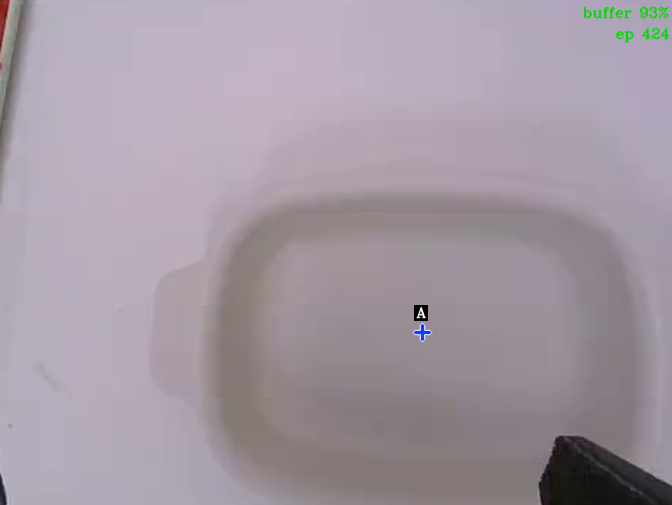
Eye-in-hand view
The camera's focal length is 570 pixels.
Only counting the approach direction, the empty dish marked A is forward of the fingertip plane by seven inches.
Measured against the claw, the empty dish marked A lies right.
